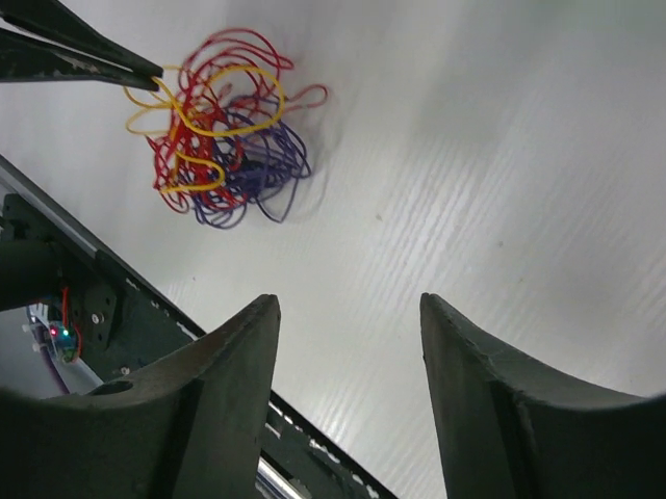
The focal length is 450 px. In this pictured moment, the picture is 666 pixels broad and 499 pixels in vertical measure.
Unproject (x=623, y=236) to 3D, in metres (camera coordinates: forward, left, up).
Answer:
(0.196, -0.131, 0.006)

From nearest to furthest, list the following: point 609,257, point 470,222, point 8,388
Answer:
point 609,257, point 470,222, point 8,388

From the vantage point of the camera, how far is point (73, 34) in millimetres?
182

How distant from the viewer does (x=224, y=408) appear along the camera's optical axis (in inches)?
3.50

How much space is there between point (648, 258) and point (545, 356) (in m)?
0.066

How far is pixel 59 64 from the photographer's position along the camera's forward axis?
18.0 cm

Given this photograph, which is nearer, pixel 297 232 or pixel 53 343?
pixel 297 232

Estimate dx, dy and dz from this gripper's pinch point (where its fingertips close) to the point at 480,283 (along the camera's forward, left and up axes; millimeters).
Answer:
(84, -73, 0)

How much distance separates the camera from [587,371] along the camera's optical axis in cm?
21.1

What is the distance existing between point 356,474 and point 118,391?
25.9 cm

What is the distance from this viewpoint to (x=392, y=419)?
10.76 inches

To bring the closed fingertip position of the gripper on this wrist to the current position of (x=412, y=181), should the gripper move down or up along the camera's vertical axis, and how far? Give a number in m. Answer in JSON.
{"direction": "up", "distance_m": 0.055}

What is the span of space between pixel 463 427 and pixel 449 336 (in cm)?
2.1

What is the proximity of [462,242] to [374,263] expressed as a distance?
0.055m

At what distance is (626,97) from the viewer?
0.618 feet

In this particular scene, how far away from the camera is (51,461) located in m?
0.045

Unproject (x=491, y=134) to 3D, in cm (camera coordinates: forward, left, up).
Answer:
(22.0, -7.9, 5.7)

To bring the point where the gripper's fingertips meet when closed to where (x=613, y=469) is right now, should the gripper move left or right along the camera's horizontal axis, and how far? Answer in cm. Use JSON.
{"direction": "right", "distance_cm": 2.4}

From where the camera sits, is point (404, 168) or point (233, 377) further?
point (404, 168)

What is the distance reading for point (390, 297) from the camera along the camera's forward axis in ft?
0.863

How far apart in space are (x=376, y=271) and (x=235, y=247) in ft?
0.367

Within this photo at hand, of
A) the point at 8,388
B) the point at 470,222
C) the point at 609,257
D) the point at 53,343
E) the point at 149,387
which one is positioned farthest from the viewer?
the point at 8,388

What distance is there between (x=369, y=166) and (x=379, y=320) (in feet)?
0.299

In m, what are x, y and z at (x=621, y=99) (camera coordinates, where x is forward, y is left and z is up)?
(0.189, -0.126, 0.066)

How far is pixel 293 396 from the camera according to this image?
314mm

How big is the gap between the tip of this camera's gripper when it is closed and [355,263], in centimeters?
12.4

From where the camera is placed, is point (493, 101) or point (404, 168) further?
point (404, 168)
